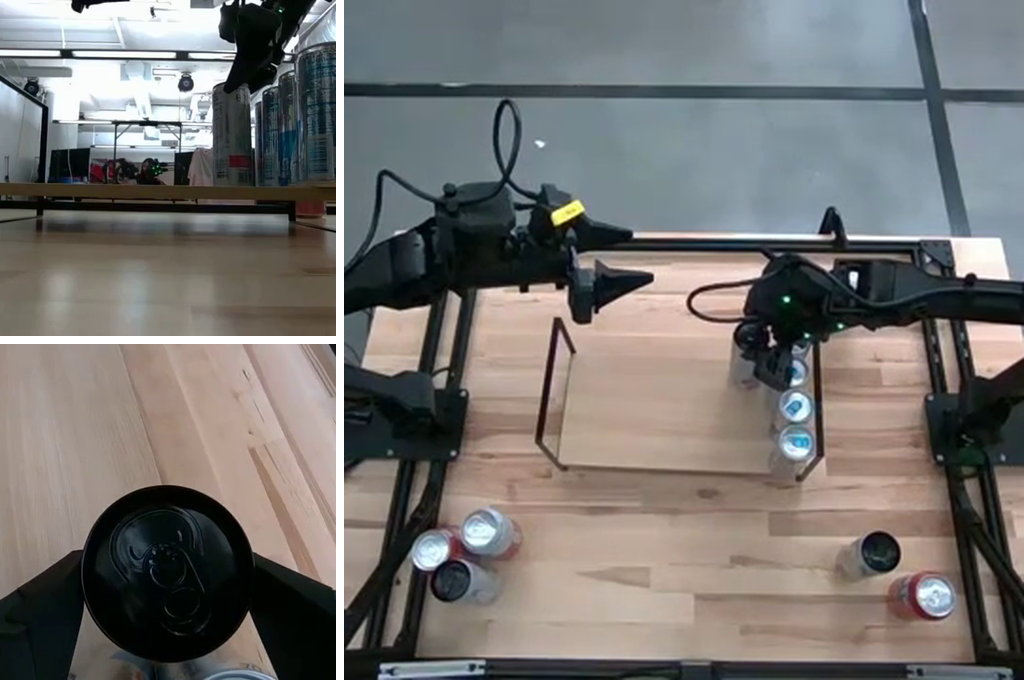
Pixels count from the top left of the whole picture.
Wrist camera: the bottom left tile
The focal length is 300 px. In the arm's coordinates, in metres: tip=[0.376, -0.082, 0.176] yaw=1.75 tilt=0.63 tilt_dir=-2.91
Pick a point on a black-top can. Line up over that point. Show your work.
Black-top can: at (167, 571)
Spot straight below the gripper: (171, 563)
Gap right in the image ≈ -0.002 m
Gap up in the image ≈ -0.004 m
Image right, in the arm's axes = (cos(yaw), sin(yaw)) = (cos(1.75), sin(1.75)) = (-0.178, 0.984)
Image up, in the arm's axes = (-sin(yaw), cos(yaw)) = (-0.984, -0.178)
Move = gap right * image right + gap up * image up = -0.002 * (-0.178, 0.984) + (-0.004) * (-0.984, -0.178) = (0.004, -0.001) m
Goal = tip + move = (0.376, -0.082) + (0.004, -0.001) = (0.380, -0.083) m
Length of the move = sqrt(0.004^2 + (-0.001)^2) = 0.004 m
Lined up before the move (within 0.02 m)? 0.004 < 0.02, so yes
